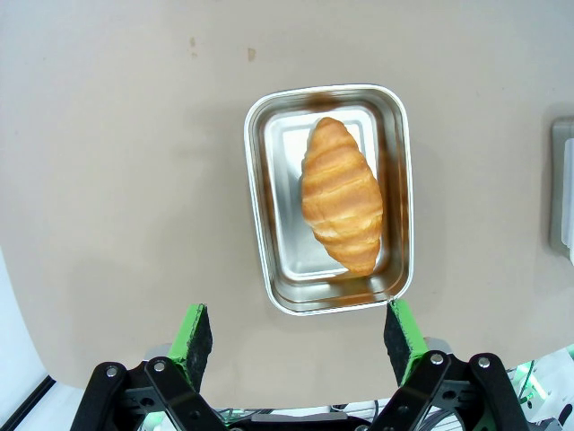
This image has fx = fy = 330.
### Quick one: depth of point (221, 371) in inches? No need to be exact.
About 14 in from the camera.

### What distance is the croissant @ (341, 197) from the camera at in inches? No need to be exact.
Around 10 in.

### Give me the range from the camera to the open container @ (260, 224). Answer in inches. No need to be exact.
Looks like 10 in.

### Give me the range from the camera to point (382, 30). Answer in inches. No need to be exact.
10 in.

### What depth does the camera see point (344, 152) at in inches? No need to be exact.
Roughly 10 in from the viewpoint.

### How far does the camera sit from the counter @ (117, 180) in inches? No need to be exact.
Approximately 12 in.

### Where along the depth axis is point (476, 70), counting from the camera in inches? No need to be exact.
Roughly 11 in.

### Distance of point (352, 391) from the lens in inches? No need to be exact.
Estimated at 14 in.

